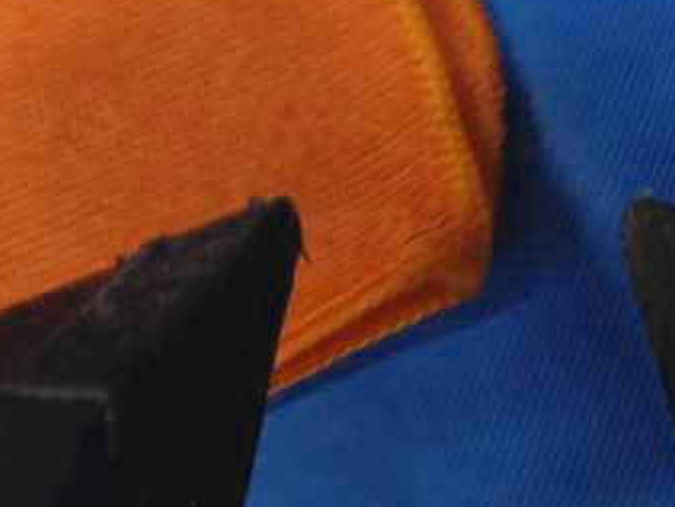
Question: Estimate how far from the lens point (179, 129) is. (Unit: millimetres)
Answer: 217 mm.

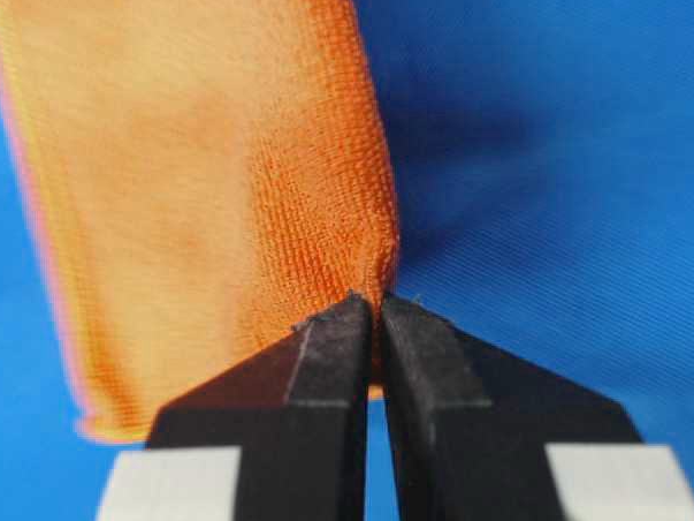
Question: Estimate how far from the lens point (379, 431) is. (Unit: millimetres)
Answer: 221 mm.

